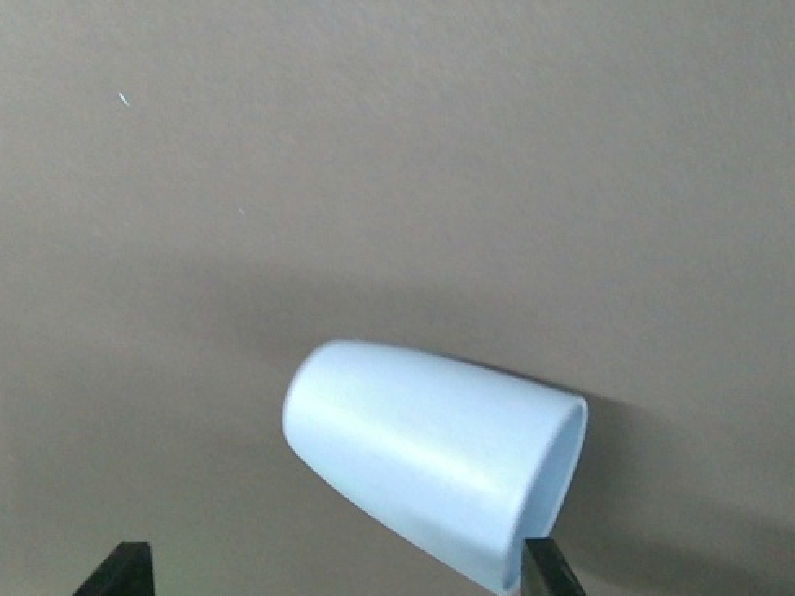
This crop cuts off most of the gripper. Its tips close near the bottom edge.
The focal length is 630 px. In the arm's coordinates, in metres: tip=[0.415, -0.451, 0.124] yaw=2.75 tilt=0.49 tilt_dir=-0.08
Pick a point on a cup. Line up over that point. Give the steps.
Cup: at (426, 456)
Going straight down, the gripper lands at: (422, 493)
Error right in the image ≈ -0.001 m
Error up in the image ≈ 0.010 m
Image right, in the arm's axes = (cos(yaw), sin(yaw)) = (cos(2.75), sin(2.75)) = (-0.924, 0.382)
Image up, in the arm's axes = (-sin(yaw), cos(yaw)) = (-0.382, -0.924)
Move = error right × image right + error up × image up = -0.001 × (-0.924, 0.382) + 0.010 × (-0.382, -0.924) = (-0.003, -0.010) m
New position = tip + move = (0.415, -0.451) + (-0.003, -0.010) = (0.412, -0.461) m
Distance to move = √((-0.003)² + (-0.010)²) = 0.010 m
Already lined up (within 0.02 m)? 0.010 < 0.02, so yes
